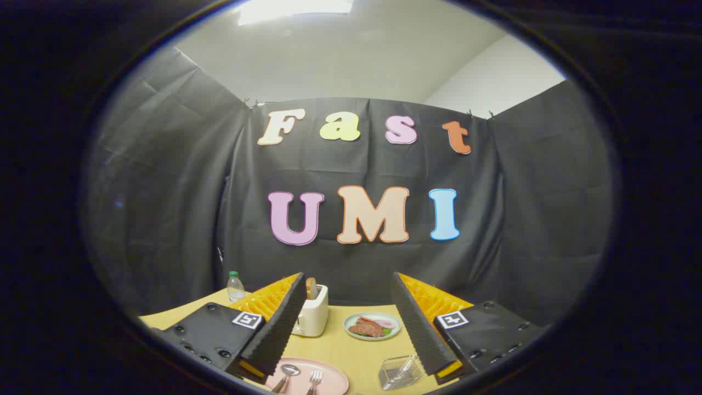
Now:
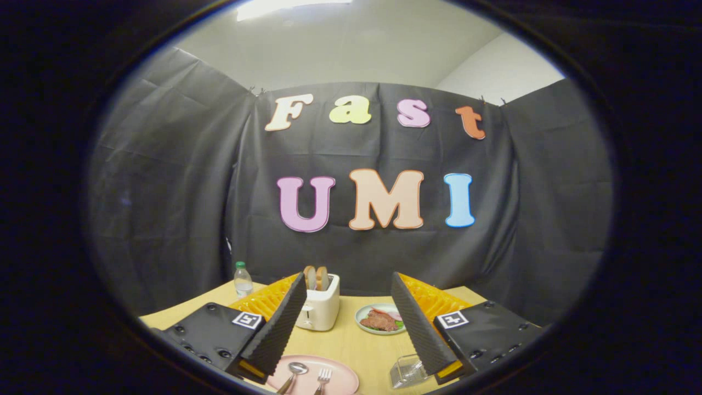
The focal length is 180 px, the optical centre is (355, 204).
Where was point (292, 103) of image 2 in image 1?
[285, 117]
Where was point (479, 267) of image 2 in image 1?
[465, 278]
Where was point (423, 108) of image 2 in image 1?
[411, 125]
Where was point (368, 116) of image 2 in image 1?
[357, 133]
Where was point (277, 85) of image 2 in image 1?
[271, 98]
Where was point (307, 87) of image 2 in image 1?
[300, 101]
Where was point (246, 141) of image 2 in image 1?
[239, 154]
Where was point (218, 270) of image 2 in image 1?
[210, 279]
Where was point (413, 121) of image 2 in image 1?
[401, 138]
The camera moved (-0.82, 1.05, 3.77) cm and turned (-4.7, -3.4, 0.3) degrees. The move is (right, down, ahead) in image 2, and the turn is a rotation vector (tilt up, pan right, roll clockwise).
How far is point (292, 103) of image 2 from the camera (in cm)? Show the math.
Match in image 1: (285, 117)
Lens distortion: too large to triangulate
Depth by eye ≈ 92.6 cm
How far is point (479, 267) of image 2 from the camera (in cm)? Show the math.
Match in image 1: (465, 278)
Lens distortion: too large to triangulate
Depth by eye ≈ 71.6 cm
